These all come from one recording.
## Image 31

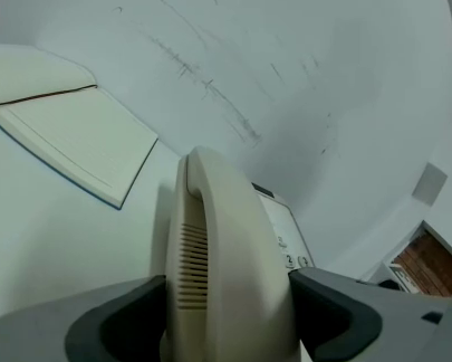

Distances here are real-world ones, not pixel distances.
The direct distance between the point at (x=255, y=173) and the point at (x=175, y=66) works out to twenty-eight centimetres.
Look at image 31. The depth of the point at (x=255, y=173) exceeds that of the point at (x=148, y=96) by thirteen centimetres.
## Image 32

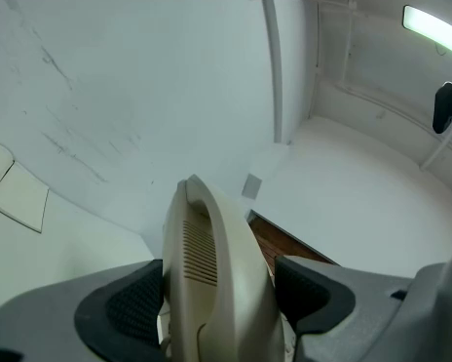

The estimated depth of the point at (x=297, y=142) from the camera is one hundred seventy-two centimetres.
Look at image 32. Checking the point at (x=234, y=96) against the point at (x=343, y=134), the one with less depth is the point at (x=234, y=96).
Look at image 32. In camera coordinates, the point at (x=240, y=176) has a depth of one hundred twenty-eight centimetres.
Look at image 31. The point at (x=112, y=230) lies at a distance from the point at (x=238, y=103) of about thirty centimetres.
